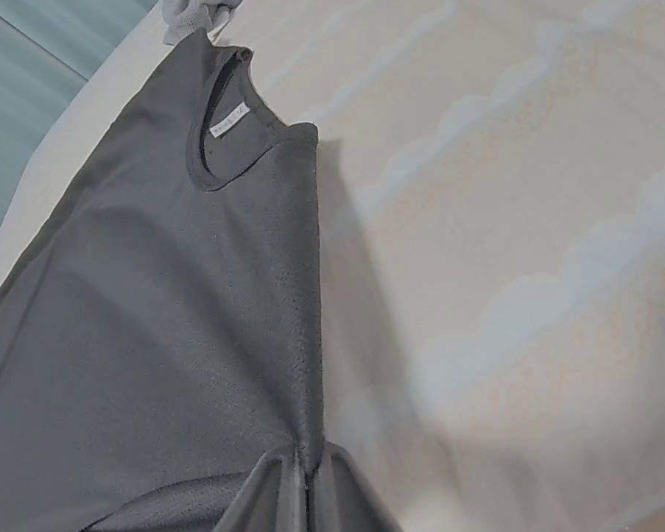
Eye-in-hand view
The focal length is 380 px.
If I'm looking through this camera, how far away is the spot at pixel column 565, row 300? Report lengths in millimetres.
It's about 98 millimetres away.
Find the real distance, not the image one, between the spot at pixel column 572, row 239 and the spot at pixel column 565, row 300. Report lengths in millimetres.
Close to 19 millimetres.
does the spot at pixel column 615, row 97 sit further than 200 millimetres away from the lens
no
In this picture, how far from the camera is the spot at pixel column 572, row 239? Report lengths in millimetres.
The spot at pixel column 572, row 239 sits about 103 millimetres away.
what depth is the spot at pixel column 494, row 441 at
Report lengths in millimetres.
Estimated at 95 millimetres.
